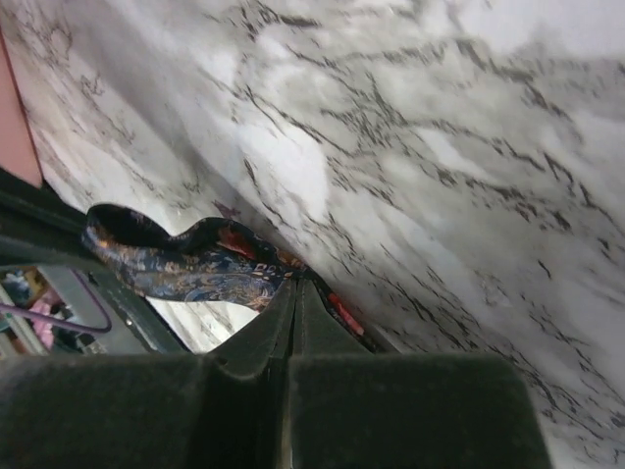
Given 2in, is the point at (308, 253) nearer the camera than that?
no

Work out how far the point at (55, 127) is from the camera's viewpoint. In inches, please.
11.2in, roughly.

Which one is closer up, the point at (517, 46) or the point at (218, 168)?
It looks like the point at (517, 46) is nearer.

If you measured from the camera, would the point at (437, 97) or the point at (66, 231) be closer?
The point at (437, 97) is nearer the lens.

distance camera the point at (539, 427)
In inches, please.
1.2in from the camera.

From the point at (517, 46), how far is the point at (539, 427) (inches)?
Roughly 2.6in.

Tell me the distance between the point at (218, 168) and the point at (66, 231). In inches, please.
roughly 2.3in

